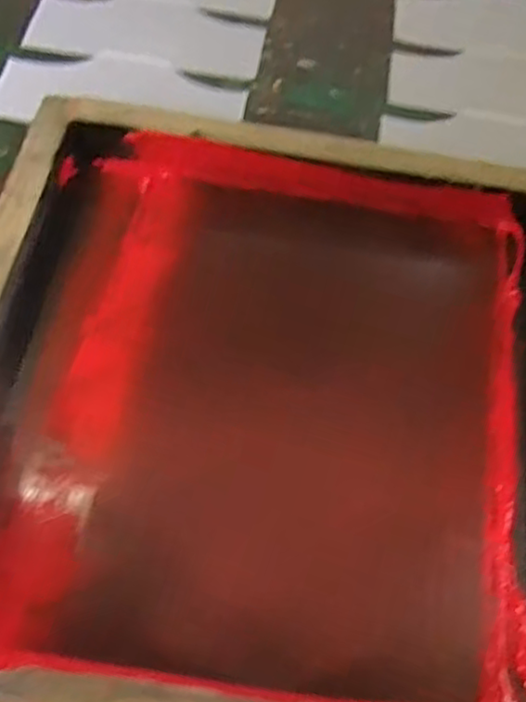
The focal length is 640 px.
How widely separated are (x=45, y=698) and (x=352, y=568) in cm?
26.4

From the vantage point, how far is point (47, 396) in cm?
62.3

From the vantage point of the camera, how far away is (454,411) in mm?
636

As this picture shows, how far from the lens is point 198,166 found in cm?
81.6

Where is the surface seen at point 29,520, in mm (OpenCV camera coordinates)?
(-206, 155, 546)

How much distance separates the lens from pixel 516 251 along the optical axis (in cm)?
77.0

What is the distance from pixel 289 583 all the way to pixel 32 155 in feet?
1.807

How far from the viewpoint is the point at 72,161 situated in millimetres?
796

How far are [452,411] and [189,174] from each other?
41.9 cm

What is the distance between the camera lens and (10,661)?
458 mm

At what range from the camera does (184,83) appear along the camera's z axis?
3.093 feet

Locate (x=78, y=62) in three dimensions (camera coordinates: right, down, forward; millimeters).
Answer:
(-244, -360, 961)

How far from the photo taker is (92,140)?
2.648 ft

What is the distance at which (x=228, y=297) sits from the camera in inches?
28.68

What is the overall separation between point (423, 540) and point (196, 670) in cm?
22.9

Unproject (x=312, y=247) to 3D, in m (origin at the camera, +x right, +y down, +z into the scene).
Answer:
(0.059, -0.105, 0.778)
